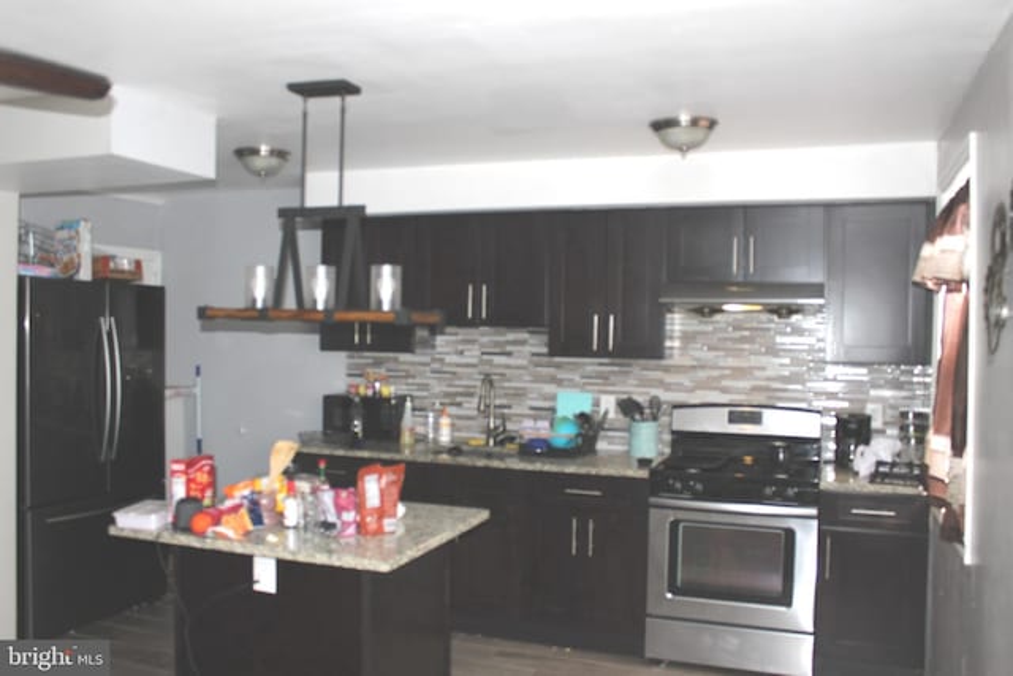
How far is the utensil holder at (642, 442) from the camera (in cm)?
457.8
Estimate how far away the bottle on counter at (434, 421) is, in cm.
518.4
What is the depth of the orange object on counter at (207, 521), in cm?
297.1
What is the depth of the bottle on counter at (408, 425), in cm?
493.8
